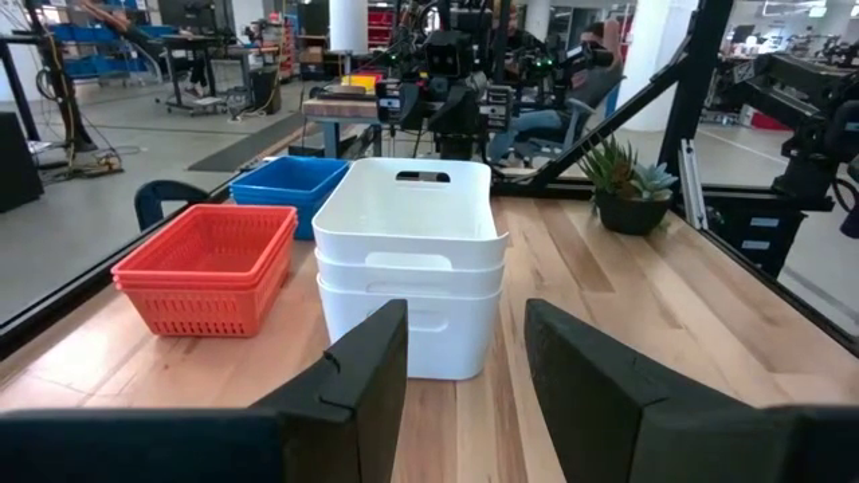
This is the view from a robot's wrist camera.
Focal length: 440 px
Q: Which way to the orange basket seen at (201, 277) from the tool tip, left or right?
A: left
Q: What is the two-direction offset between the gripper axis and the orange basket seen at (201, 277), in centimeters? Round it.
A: left 19 cm and down 9 cm
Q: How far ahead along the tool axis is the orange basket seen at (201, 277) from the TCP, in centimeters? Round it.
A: 22 cm
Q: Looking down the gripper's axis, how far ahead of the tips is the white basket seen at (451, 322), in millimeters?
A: 174 mm
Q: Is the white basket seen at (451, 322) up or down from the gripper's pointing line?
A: down
